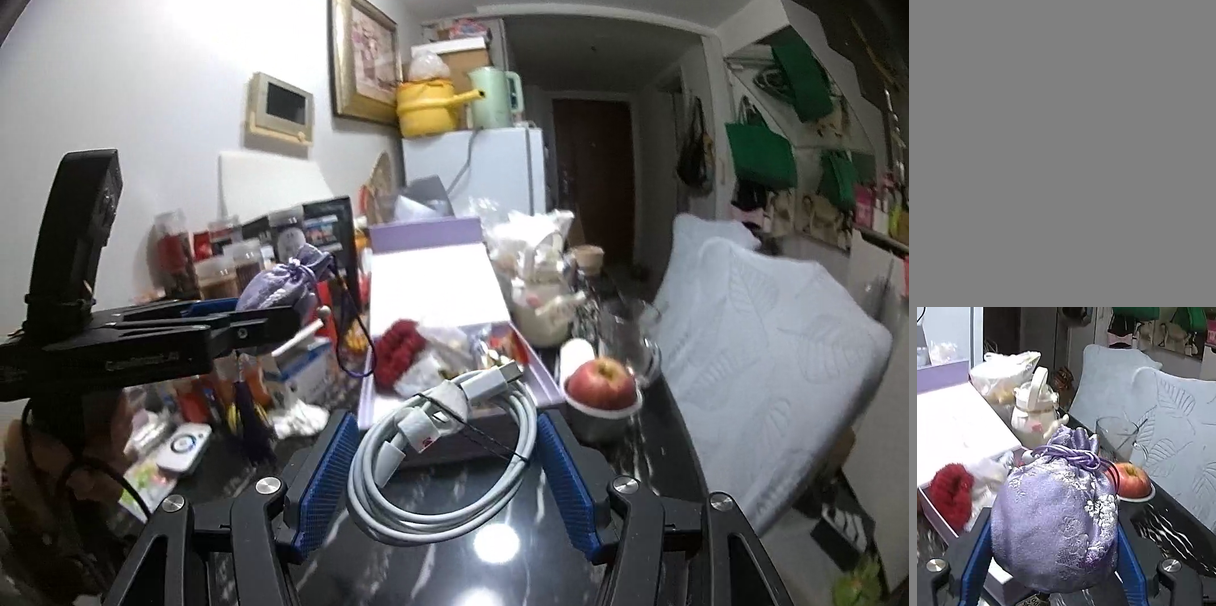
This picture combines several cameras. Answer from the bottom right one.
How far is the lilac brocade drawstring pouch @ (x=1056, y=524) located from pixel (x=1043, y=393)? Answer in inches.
17.8

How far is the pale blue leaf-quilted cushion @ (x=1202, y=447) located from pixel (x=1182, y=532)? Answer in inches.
9.8

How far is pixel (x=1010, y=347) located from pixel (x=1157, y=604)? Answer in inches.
165.4

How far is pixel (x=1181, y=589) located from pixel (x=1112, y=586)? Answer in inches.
11.5

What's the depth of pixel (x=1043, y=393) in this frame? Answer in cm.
52.3

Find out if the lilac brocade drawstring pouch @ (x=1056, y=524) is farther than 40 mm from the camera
Yes

